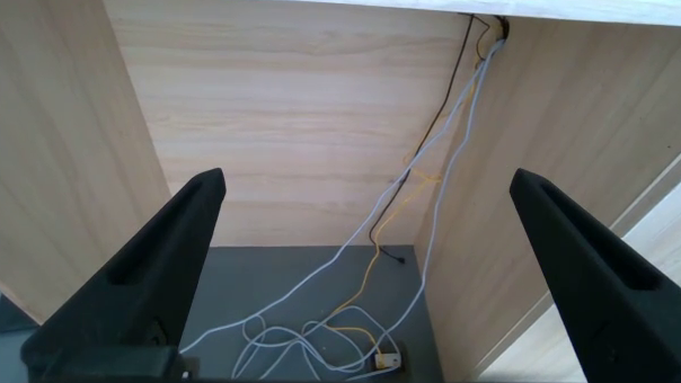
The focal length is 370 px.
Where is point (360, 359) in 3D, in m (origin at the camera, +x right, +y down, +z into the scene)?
(0.053, 0.457, 0.995)

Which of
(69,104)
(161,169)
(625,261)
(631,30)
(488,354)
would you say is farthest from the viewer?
(161,169)

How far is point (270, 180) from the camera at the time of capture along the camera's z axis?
100.6 centimetres

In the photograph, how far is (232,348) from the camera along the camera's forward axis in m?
0.993

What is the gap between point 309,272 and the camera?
3.704 feet

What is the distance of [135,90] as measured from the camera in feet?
2.605

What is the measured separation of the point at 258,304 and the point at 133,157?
52.3cm

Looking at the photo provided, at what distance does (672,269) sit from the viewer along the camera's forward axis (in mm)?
519

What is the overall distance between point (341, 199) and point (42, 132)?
0.697m

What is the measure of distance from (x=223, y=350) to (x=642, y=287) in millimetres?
1062

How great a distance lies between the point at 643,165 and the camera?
1.431 feet

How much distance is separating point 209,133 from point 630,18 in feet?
2.644

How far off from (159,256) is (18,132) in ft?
1.883

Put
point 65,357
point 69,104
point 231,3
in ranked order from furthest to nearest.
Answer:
1. point 231,3
2. point 69,104
3. point 65,357

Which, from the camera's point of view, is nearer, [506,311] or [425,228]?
[506,311]

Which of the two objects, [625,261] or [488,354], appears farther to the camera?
[488,354]

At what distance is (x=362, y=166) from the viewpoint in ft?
3.246

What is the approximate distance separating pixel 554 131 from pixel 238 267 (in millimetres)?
907

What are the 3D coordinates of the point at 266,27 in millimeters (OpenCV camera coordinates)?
(-143, -317, 723)

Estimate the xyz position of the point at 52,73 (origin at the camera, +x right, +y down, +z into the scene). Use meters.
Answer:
(-0.429, -0.176, 0.556)

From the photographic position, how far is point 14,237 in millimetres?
505

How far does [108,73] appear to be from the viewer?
2.283 ft
